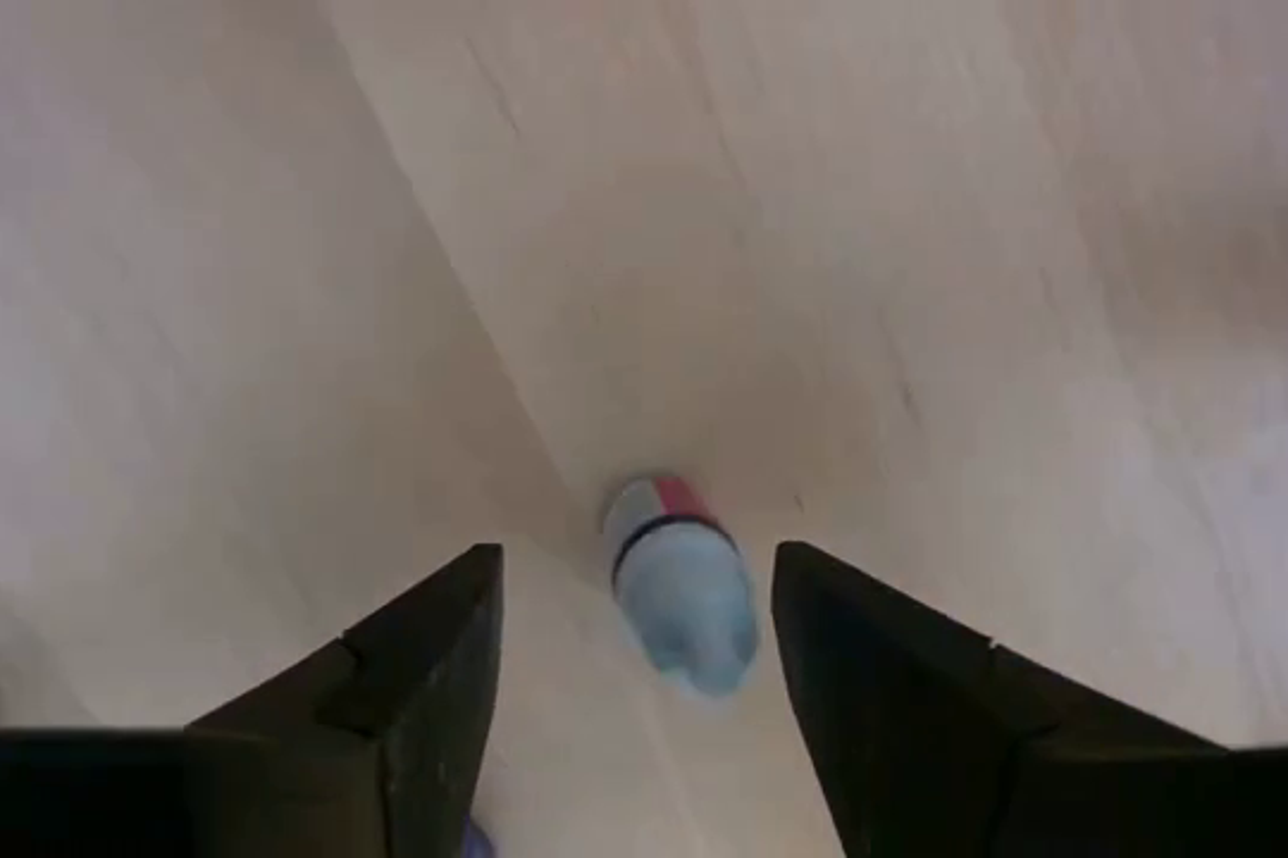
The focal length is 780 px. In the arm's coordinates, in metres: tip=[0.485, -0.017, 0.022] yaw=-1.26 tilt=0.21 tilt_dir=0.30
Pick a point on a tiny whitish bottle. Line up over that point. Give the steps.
Tiny whitish bottle: pixel (678, 585)
Going straight down, the gripper lands at: (643, 570)
Gap right in the image ≈ 0.003 m
Gap up in the image ≈ 0.001 m
Image right, in the arm's axes = (cos(yaw), sin(yaw)) = (cos(-1.26), sin(-1.26)) = (0.306, -0.952)
Image up, in the arm's axes = (-sin(yaw), cos(yaw)) = (0.952, 0.306)
Move = gap right · image right + gap up · image up = 0.003 · (0.306, -0.952) + 0.001 · (0.952, 0.306) = (0.002, -0.003) m
Goal = tip + move = (0.485, -0.017) + (0.002, -0.003) = (0.487, -0.020) m
Distance to move = √(0.002² + (-0.003)²) = 0.004 m
Already lined up (within 0.02 m)? 0.004 < 0.02, so yes
